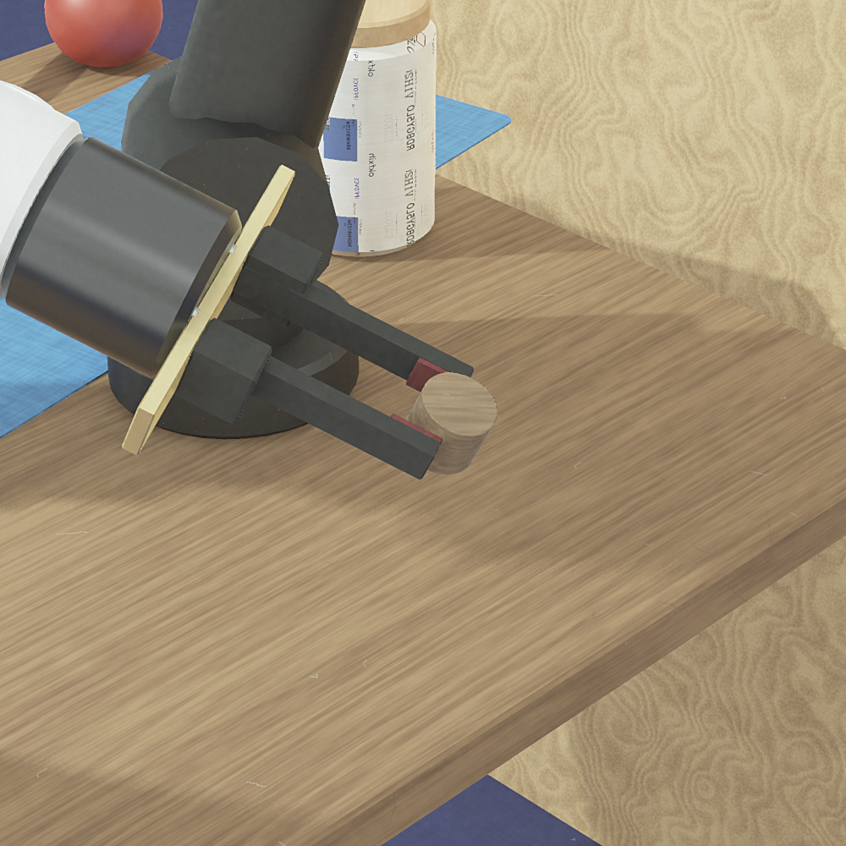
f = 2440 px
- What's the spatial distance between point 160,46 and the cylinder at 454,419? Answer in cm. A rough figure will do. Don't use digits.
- Two hundred ninety-four centimetres
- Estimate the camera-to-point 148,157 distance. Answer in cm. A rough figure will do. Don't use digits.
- One hundred twenty centimetres
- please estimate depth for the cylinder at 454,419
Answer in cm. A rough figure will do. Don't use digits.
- Eighty-one centimetres
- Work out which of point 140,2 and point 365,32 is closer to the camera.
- Point 365,32
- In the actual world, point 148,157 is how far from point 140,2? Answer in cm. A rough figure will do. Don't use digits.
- Forty-five centimetres
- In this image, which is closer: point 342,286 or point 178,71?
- Point 178,71
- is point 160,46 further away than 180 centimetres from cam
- Yes
